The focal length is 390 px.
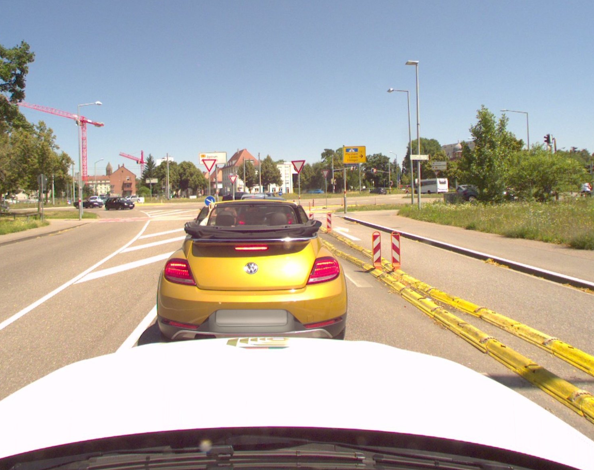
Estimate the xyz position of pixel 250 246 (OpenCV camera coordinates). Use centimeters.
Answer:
(-46, 10, 366)

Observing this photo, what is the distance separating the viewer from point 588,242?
928 cm

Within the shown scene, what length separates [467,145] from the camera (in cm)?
2513

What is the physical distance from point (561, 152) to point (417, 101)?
10397 millimetres

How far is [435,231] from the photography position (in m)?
13.6

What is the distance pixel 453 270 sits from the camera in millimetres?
7873

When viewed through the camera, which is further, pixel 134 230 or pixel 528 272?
pixel 134 230

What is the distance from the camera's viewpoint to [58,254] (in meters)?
10.5

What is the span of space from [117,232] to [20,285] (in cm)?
1043

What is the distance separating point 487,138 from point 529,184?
3481mm

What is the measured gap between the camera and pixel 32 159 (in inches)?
1264

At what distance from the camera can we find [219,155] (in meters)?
24.8

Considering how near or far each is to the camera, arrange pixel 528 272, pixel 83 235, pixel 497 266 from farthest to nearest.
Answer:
pixel 83 235, pixel 497 266, pixel 528 272

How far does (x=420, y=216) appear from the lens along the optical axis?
18151 millimetres

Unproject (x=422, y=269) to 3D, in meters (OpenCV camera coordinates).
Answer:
(2.35, 0.61, 7.96)

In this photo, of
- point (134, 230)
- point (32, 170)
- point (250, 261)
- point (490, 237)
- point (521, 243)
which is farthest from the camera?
point (32, 170)

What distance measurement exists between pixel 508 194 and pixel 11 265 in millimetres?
25414

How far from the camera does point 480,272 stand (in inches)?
303

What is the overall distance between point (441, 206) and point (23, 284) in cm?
1858

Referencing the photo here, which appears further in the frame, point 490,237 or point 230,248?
point 490,237

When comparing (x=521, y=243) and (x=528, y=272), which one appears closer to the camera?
(x=528, y=272)

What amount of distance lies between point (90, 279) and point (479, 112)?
24.6 metres

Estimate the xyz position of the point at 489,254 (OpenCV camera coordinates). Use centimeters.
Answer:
(410, 36, 911)
